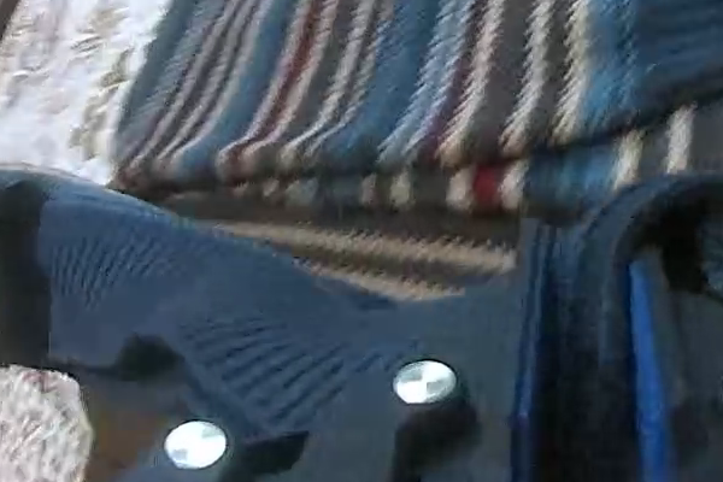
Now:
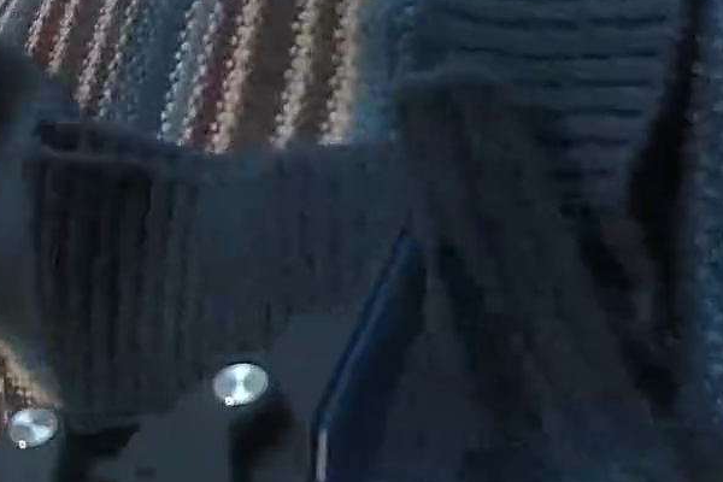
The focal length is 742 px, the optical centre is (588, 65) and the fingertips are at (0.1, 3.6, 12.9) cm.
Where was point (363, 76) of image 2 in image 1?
out of view
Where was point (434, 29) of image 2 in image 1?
out of view
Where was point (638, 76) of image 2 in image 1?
out of view
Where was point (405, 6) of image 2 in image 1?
out of view
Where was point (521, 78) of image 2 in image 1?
out of view
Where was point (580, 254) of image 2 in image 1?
out of view
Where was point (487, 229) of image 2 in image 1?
[701, 12]
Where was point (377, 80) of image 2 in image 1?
out of view
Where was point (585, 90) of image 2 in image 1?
out of view
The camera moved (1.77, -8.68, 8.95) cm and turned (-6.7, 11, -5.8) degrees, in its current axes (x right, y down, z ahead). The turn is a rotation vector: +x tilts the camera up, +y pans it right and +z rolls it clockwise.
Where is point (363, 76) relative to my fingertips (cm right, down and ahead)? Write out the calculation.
In image 1: out of view, so can't triangulate
Depth ≈ 19.6 cm
Right of the camera ≈ -6.2 cm
Down from the camera ≈ 0.3 cm
From the fingertips = (right, down, depth) - fingertips = (-6.2, 0.3, 19.6) - (0.1, 3.6, 12.9) = (-6.3, -3.3, 6.7) cm
Is that point where the fingertips would close? no
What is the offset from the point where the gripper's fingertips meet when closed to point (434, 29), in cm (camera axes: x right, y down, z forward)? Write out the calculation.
In image 1: out of view, so can't triangulate
Depth ≈ 18.9 cm
Right of the camera = (x - centre x) · depth / focal length = (434 - 588) · 18.9 / 742 = -3.9 cm
Down from the camera = (y - centre y) · depth / focal length = (29 - 65) · 18.9 / 742 = -0.9 cm
From the fingertips = (right, down, depth) - fingertips = (-3.9, -0.9, 18.9) - (0.1, 3.6, 12.9) = (-4.0, -4.5, 6.0) cm
Is that point where the fingertips would close? no
